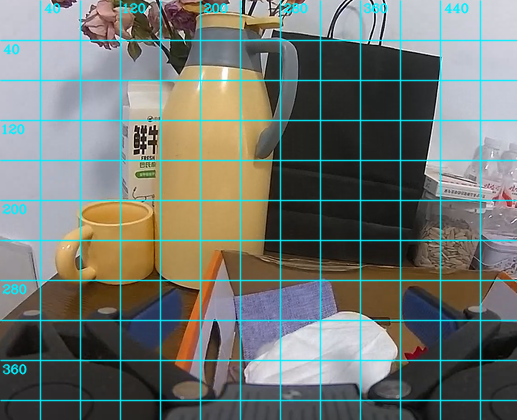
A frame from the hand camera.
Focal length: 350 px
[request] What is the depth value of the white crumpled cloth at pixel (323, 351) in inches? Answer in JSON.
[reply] {"estimate_in": 8.2}
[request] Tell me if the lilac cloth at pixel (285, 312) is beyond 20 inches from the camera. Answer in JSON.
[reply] {"estimate": false}
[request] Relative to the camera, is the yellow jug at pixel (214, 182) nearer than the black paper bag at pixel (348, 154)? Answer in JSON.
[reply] {"estimate": true}
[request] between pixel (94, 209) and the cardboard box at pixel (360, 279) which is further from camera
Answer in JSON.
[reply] {"estimate": "pixel (94, 209)"}
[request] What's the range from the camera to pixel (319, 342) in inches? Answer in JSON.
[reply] {"estimate_in": 8.5}
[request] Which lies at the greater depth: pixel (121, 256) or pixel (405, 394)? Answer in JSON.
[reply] {"estimate": "pixel (121, 256)"}
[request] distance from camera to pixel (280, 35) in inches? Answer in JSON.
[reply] {"estimate_in": 17.9}
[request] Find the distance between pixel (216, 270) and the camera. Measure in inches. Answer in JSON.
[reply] {"estimate_in": 12.0}
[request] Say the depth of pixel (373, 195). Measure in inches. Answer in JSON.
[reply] {"estimate_in": 19.1}
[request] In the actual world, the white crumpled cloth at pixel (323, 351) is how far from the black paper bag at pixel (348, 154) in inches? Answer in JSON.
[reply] {"estimate_in": 13.1}
